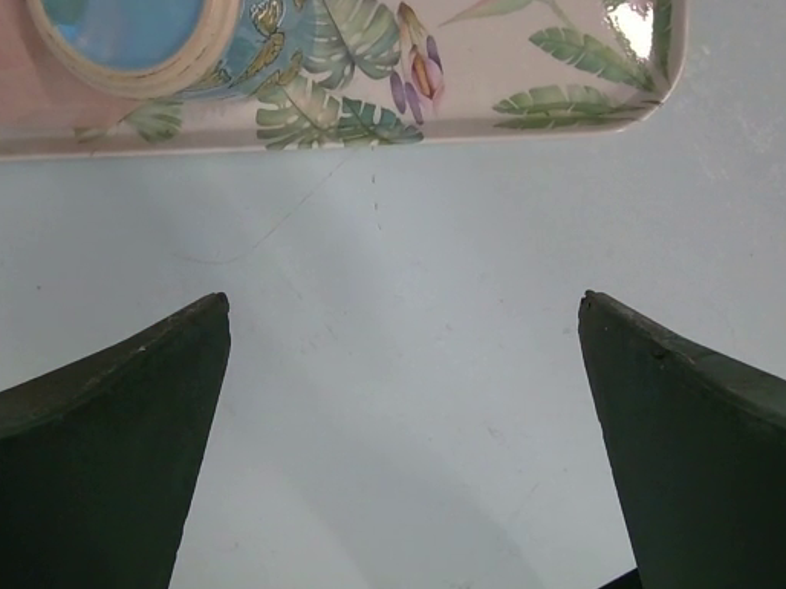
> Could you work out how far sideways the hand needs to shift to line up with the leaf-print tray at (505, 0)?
5.2 centimetres right.
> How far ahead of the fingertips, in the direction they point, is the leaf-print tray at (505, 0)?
21.0 centimetres.
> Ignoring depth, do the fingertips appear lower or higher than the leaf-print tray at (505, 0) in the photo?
Lower.
